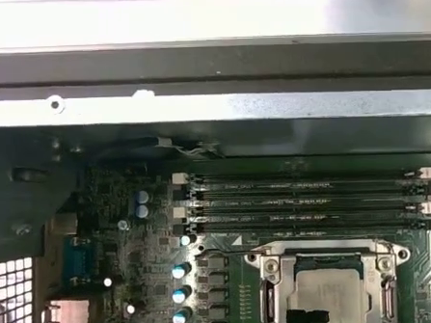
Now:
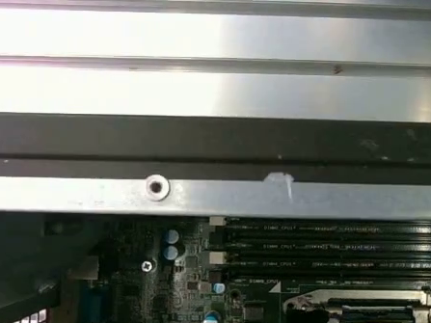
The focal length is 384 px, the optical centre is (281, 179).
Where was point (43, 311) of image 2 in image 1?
[29, 259]
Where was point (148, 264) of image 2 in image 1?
[123, 223]
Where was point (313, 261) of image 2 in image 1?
[270, 215]
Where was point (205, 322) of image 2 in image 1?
[174, 271]
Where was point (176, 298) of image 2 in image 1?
[150, 253]
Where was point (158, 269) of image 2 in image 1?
[133, 227]
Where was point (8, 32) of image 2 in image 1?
out of view
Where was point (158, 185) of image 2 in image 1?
[56, 104]
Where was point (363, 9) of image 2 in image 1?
out of view
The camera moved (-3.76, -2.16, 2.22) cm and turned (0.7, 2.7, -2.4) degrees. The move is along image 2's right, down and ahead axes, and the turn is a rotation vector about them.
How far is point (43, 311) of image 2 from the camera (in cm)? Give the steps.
Match in image 1: (29, 259)
Lens distortion: small
Corrected for the turn = (29, 259) rotated by (-0.7, -2.7, 2.4) degrees = (-2, 255)
Disparity in y = 255 − 311 = -56 px
Pixels from centre = 255 − 179 = 76 px
Depth = (focal length × move down − pixels from centre × move ahead) / disparity = (384 × (-2.16) − 76 × 2.22) / (-56) = (-829.44 − 168.72) / (-56) = -998.16 / (-56) = 17.8 cm
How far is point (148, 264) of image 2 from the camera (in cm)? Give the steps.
Match in image 1: (123, 223)
Lens distortion: small
Corrected for the turn = (123, 223) rotated by (-0.7, -2.7, 2.4) degrees = (99, 222)
Disparity in x = 99 − 148 = -49 px
Pixels from centre = 99 − 281 = -182 px
Depth = (focal length × move right − pixels from centre × move ahead) / disparity = (384 × (-3.76) − (-182) × 2.22) / (-49) = (-1443.84 − (-404.04)) / (-49) = -1039.8 / (-49) = 21.2 cm
